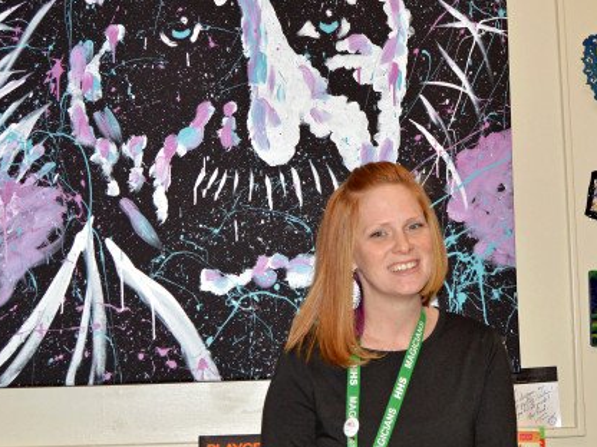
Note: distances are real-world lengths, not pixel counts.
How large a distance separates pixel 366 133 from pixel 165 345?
0.73 m

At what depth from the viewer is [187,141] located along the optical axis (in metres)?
2.43

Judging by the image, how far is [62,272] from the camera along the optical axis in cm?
238

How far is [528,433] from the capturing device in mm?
2301

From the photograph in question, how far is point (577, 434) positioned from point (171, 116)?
4.25 feet

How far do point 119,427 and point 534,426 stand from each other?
3.36ft

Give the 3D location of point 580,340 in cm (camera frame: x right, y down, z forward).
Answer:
(72, 30, 251)

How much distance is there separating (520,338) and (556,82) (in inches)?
26.7

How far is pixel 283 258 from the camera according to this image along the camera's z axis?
2438 mm

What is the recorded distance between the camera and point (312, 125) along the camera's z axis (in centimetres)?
246

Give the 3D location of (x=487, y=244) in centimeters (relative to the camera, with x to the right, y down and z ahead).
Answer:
(48, 5, 249)

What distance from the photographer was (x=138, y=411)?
93.3 inches

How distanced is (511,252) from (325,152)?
541 millimetres

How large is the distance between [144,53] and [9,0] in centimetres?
37

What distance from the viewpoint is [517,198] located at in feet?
8.28

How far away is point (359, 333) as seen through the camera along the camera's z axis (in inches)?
77.9

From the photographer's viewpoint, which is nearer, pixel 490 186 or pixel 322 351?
pixel 322 351

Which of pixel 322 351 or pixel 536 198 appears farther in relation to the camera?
pixel 536 198

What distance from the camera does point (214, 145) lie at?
244 centimetres

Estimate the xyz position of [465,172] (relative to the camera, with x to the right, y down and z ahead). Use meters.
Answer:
(0.43, -0.13, 2.50)

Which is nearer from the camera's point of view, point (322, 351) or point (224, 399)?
point (322, 351)
